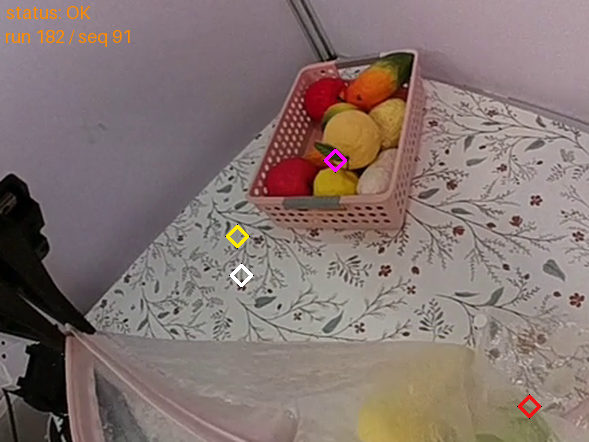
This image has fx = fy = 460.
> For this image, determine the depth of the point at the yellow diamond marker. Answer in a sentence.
The distance from the camera to the point at the yellow diamond marker is 0.707 m.
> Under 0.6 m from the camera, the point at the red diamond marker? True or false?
true
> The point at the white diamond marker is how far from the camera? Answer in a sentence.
The point at the white diamond marker sits 0.656 m from the camera.
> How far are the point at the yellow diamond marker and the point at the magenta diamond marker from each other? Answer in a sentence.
A string stretched from the point at the yellow diamond marker to the point at the magenta diamond marker would measure 0.216 m.
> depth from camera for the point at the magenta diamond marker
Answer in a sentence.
From where the picture was taken, the point at the magenta diamond marker is about 0.578 m away.
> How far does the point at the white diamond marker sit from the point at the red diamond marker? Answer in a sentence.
The point at the red diamond marker and the point at the white diamond marker sit about 0.425 m from each other.
